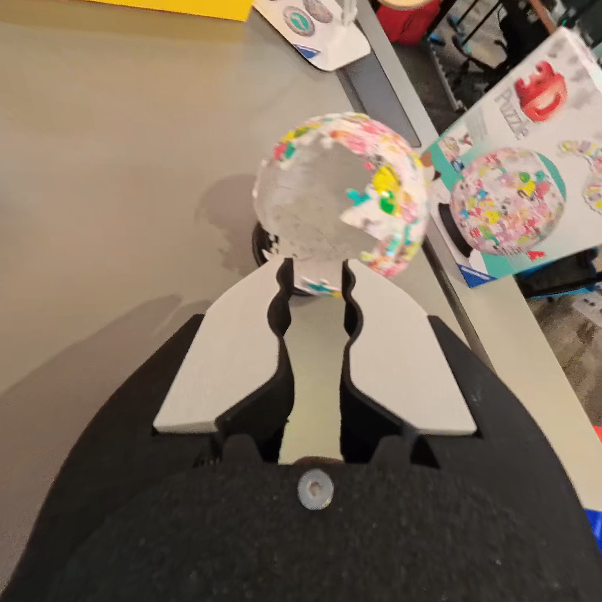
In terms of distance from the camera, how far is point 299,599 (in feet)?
0.13

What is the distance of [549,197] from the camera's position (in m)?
0.28

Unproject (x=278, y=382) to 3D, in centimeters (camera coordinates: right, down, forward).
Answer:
(-0.5, 1.9, 7.3)

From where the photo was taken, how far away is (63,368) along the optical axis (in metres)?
0.18

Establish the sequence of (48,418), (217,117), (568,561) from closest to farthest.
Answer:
(568,561)
(48,418)
(217,117)

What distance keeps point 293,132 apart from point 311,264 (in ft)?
0.27

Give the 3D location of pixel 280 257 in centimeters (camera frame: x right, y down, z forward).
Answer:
(-0.8, -1.9, 12.3)

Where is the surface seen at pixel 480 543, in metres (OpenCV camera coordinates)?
(0.027, 0.036, 0.044)

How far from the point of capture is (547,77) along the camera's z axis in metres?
0.25

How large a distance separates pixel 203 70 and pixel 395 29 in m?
2.39

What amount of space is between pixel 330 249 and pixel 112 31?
0.941 ft

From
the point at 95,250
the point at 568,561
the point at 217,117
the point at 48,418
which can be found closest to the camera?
the point at 568,561

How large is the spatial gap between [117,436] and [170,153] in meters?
0.25

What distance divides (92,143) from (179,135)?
0.07 m

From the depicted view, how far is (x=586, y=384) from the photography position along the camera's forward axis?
1.73 m

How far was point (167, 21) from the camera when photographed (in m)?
0.28

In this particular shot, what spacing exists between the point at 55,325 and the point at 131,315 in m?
0.04

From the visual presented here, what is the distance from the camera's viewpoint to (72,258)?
0.654 feet

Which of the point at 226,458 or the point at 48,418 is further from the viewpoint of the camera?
the point at 48,418

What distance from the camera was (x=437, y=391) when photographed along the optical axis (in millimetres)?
69

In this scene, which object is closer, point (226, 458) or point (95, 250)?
point (226, 458)

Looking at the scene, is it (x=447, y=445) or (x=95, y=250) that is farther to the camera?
(x=95, y=250)

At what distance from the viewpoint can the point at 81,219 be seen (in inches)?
8.18
